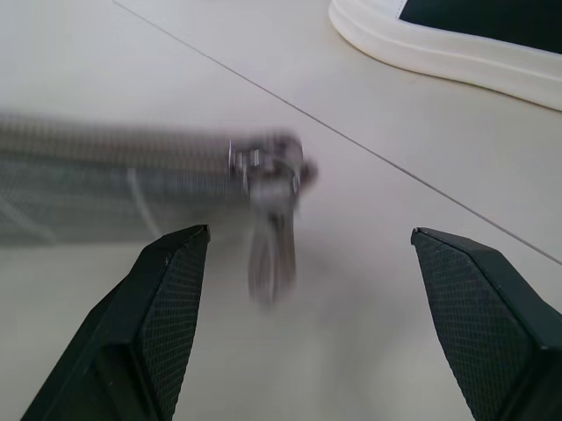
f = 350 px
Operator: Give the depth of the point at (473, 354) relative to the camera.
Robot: 7.1 centimeters
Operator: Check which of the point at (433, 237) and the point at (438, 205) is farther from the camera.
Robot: the point at (438, 205)
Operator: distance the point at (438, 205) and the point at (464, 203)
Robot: 1.6 centimeters
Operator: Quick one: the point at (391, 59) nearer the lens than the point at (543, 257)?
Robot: no
